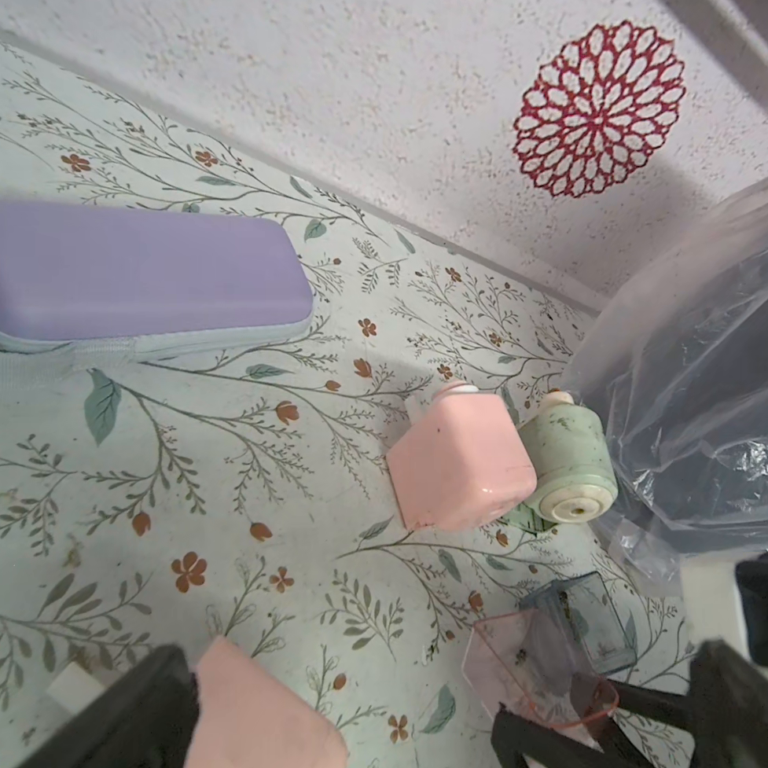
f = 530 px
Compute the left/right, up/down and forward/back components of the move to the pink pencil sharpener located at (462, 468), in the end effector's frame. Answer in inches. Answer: Go 0.1 in right, 3.5 in down and 6.9 in forward.
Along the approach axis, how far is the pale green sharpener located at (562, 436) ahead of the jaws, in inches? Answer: Approx. 9.0 in.
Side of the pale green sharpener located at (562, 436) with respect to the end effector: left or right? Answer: Going by the photo, right.
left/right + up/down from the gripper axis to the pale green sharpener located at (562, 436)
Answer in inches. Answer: In gripper coordinates, pointing the fingers straight at the pale green sharpener located at (562, 436) calls for a shift of 2.8 in right and 4.1 in down.
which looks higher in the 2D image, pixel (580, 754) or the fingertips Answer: The fingertips are higher in the 2D image.
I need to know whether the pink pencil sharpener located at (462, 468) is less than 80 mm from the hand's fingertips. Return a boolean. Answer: False
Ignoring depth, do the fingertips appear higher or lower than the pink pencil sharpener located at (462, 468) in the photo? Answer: In the photo, the fingertips appear lower than the pink pencil sharpener located at (462, 468).
